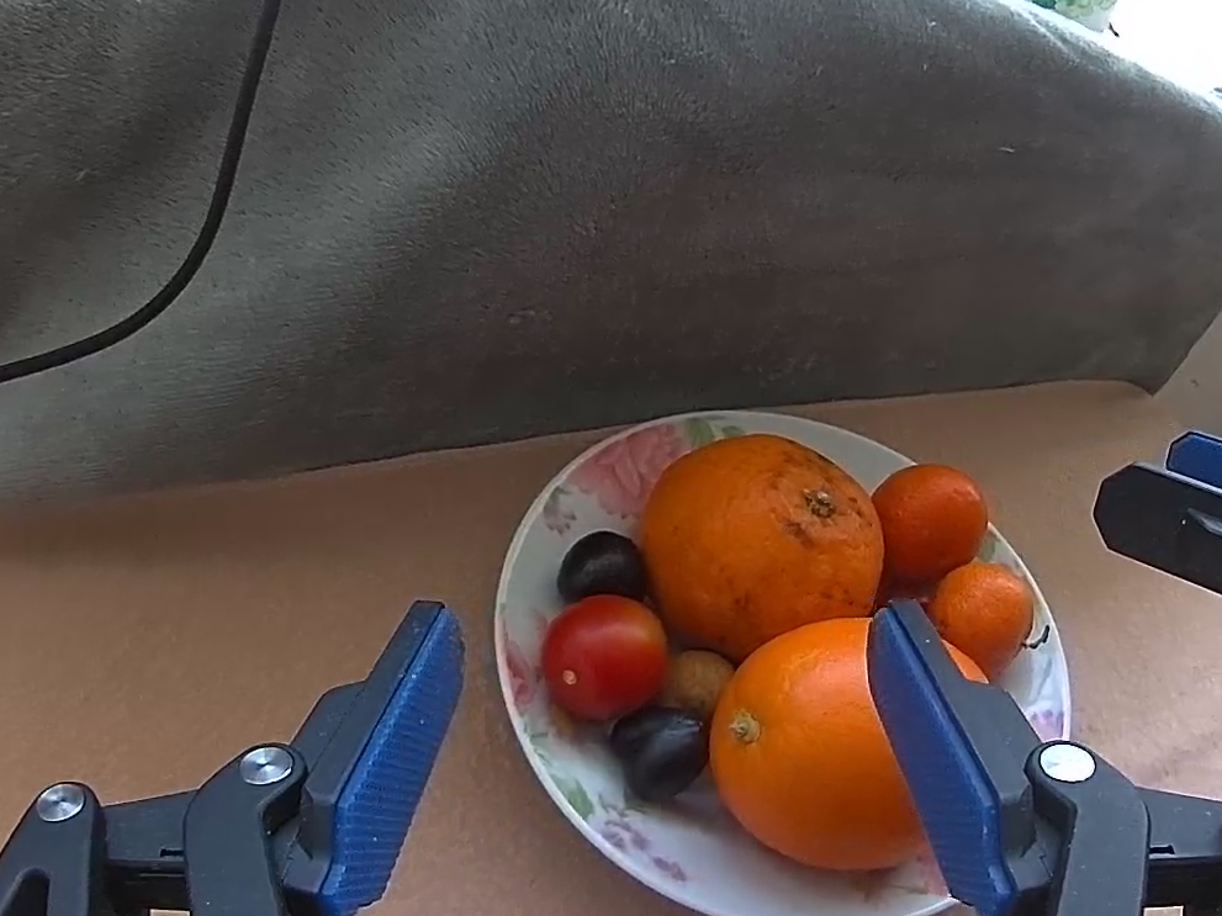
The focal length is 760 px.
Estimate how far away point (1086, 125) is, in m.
0.247
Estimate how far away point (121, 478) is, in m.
0.189
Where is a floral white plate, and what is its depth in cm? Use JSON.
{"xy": [691, 851], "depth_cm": 16.3}
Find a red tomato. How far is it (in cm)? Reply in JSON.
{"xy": [608, 645], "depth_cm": 17.8}
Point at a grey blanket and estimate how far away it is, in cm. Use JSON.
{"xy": [588, 151], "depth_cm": 18.1}
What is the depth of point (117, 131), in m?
0.138
